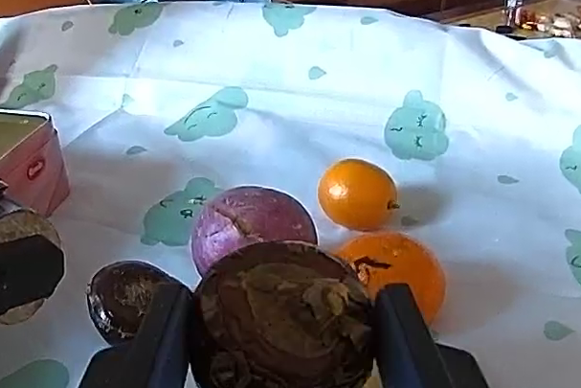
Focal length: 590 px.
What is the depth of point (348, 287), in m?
0.115
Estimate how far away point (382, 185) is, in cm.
28.8
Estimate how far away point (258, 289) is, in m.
0.112
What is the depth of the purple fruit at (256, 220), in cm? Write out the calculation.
Physical size ~ 4.8 cm
Edge pixels: (191, 238), (304, 208)
Size in the image = sqrt((304 - 191)**2 + (238 - 208)**2) = 117 px
Depth = focal length * physical size / size in the image = 590 * 4.8 / 117 = 24.2 cm
